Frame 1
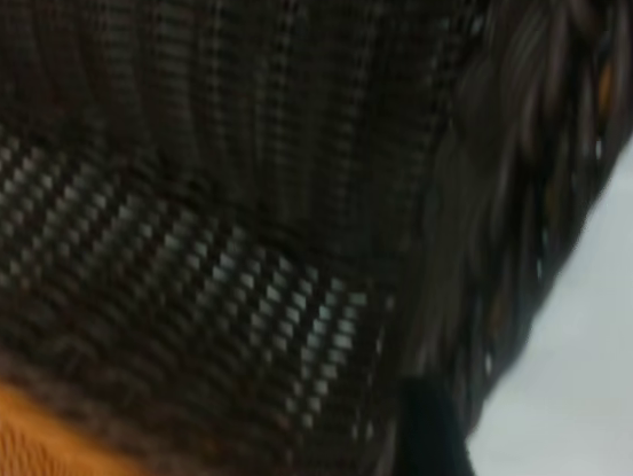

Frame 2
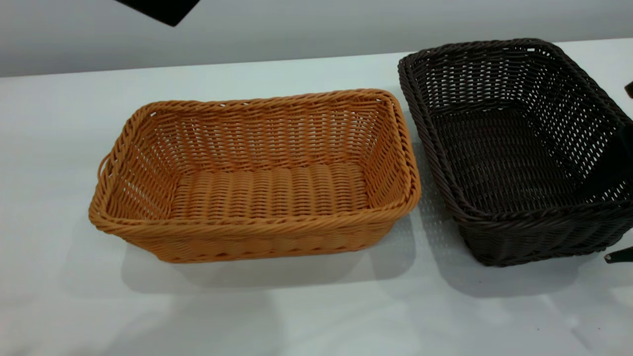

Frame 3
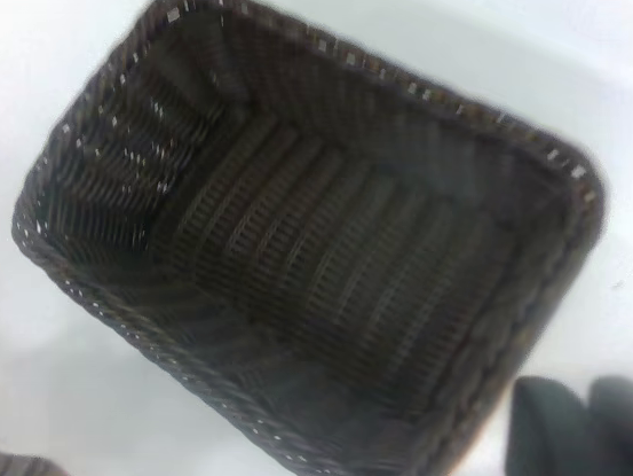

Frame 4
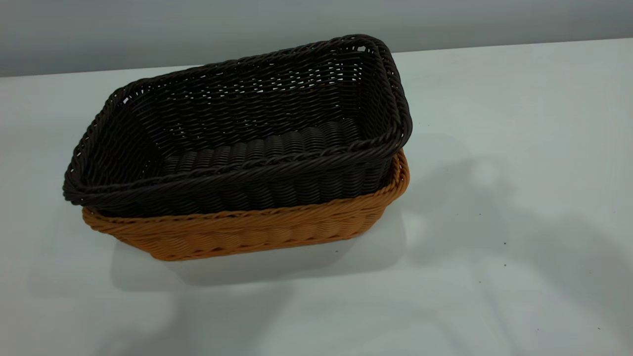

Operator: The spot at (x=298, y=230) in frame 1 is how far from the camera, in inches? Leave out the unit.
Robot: 9.6
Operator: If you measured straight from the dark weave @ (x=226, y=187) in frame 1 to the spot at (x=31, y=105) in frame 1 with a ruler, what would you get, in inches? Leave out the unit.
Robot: 3.5
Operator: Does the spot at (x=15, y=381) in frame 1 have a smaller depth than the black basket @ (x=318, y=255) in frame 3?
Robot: yes
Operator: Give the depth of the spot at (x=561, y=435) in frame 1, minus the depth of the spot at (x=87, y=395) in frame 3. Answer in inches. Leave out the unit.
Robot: -10.4
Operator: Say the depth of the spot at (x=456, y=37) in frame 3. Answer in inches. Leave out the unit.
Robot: 19.5
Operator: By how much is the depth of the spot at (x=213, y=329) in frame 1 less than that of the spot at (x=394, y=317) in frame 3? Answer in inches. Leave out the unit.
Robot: 9.4
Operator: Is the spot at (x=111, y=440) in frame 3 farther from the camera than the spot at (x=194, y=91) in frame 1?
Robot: yes
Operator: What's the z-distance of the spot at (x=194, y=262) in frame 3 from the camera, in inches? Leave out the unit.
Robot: 19.7
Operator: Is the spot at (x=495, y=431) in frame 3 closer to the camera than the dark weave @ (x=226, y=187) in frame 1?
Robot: no
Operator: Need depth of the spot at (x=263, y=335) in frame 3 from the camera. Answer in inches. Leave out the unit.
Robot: 18.7
